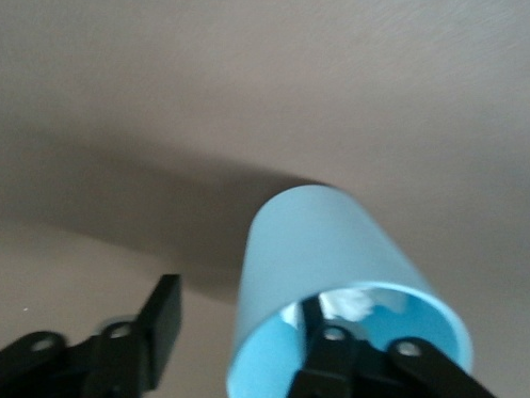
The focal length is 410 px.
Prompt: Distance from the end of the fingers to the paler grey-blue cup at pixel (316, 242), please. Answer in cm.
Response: around 5.3 centimetres

